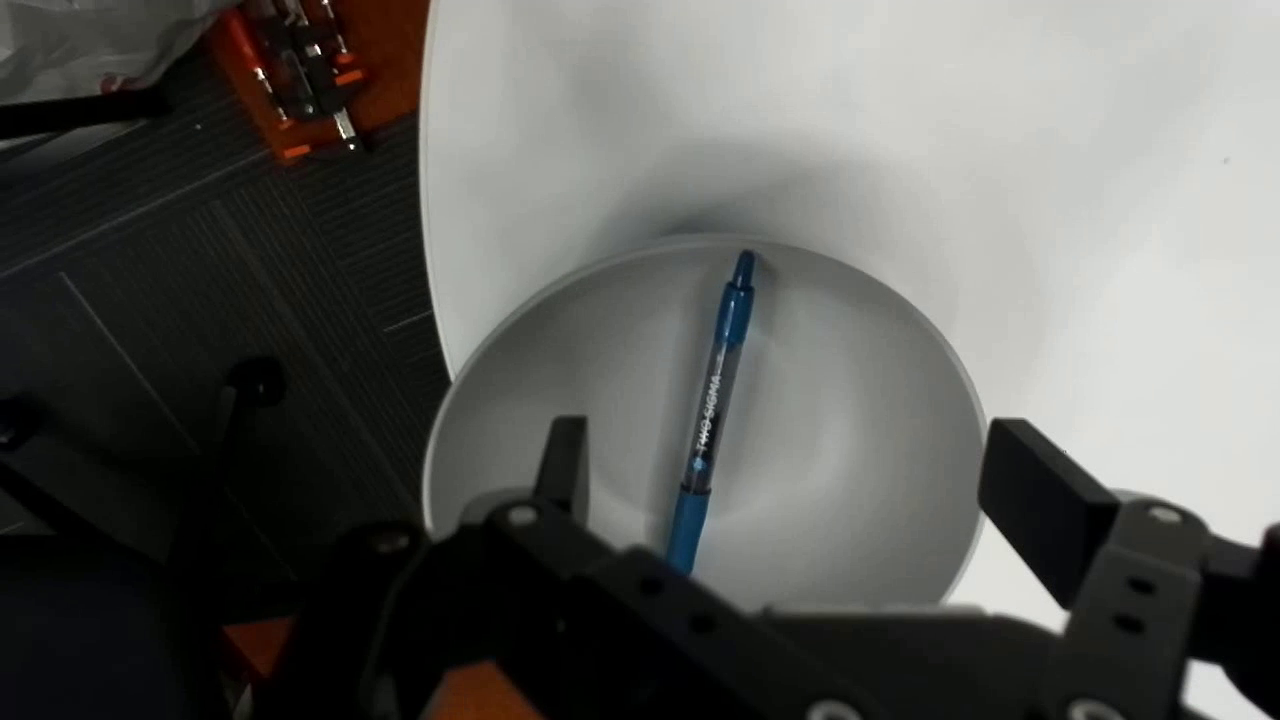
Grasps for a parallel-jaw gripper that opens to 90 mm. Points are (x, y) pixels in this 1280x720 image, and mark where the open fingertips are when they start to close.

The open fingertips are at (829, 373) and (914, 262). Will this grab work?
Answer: Yes

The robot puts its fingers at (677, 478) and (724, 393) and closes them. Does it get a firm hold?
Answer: No

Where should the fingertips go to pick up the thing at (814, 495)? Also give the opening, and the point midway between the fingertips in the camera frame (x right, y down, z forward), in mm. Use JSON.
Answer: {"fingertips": [[657, 411], [742, 461]], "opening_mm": 39, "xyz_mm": [21, 28, 276]}

